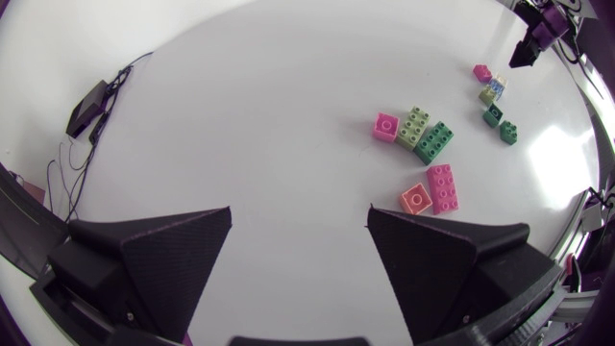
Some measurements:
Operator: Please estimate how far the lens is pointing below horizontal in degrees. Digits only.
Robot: 70
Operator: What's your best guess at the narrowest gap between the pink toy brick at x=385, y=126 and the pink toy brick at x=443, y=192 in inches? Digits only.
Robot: 2.4
